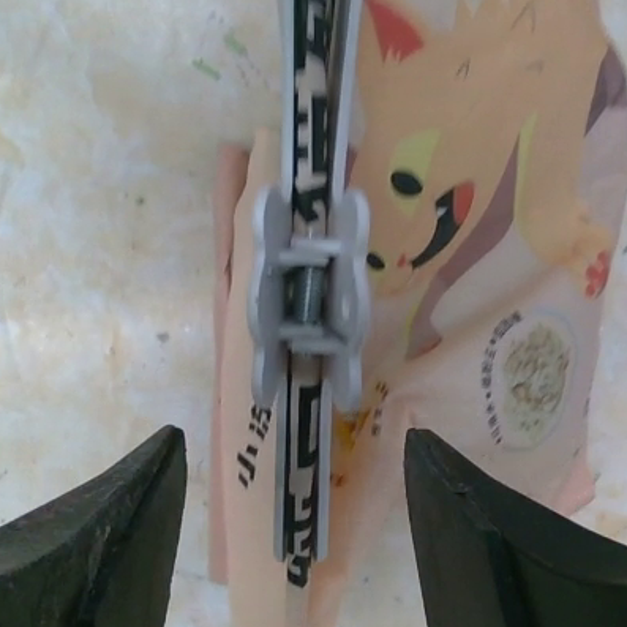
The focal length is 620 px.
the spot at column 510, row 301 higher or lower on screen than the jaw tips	higher
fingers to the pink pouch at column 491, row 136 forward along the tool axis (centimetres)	9.7
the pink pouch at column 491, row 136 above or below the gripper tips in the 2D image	above
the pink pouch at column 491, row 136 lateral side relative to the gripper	right
